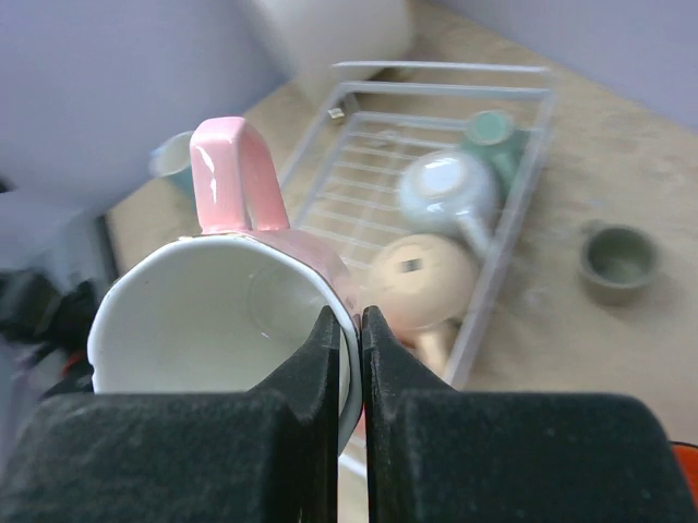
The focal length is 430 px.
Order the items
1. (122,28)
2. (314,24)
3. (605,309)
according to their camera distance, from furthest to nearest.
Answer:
(122,28), (314,24), (605,309)

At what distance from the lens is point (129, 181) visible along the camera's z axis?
2.642 ft

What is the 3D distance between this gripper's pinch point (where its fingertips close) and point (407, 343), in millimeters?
219

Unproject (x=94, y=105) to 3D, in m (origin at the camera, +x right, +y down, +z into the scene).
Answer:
(-0.429, -0.266, 0.692)

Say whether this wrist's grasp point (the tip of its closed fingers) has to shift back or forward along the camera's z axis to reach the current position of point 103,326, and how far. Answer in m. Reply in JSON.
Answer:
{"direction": "back", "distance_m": 0.026}

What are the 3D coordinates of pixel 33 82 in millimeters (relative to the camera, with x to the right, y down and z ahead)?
(-485, -278, 635)

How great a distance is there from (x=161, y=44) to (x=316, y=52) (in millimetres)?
302

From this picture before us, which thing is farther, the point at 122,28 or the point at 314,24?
the point at 122,28

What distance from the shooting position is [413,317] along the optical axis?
0.342 metres

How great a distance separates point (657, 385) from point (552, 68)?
1.445 feet

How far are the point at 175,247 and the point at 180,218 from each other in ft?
2.076

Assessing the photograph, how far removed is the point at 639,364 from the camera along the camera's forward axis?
383 millimetres

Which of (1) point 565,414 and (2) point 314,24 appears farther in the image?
(2) point 314,24

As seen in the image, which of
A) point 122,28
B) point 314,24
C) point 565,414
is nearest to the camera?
point 565,414

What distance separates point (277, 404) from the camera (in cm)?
3.8

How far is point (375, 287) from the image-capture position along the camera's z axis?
357mm

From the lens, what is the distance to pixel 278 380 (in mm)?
84

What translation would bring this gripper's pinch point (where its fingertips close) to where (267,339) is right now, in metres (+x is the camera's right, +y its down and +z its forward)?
(-0.037, 0.016, 0.037)

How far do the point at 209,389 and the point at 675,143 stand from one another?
552mm

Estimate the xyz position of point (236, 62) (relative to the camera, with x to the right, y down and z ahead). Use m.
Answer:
(-0.213, -0.364, 0.754)

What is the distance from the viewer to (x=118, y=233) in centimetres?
74.0

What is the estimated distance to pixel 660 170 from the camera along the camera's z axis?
0.466m

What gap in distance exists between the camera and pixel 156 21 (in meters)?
0.659

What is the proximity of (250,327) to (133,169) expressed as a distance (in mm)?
746

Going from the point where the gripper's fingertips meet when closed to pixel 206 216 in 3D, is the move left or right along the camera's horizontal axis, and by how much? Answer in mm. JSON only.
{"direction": "left", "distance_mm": 44}

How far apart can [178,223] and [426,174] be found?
462mm

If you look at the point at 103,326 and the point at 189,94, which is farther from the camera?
the point at 189,94
